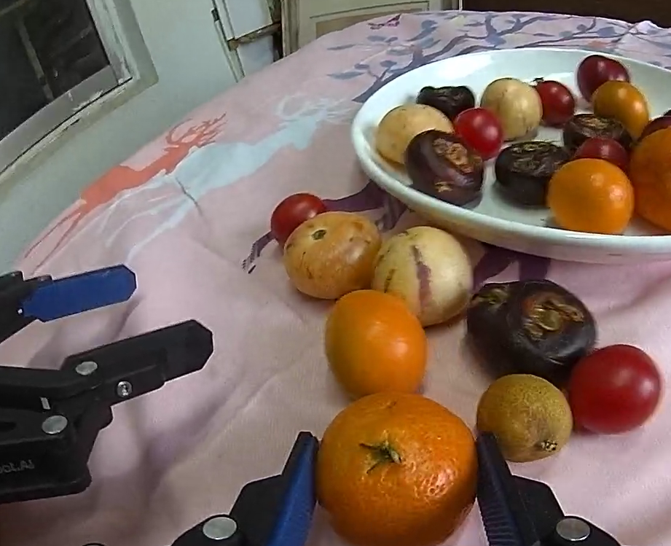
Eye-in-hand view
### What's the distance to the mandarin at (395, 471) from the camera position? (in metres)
0.094 m

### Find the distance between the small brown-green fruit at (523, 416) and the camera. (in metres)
0.112 m

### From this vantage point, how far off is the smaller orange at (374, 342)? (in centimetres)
13.7 cm

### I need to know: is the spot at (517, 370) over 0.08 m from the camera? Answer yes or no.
Yes

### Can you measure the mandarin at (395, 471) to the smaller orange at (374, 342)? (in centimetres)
4.9 cm

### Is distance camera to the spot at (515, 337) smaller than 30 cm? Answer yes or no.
Yes

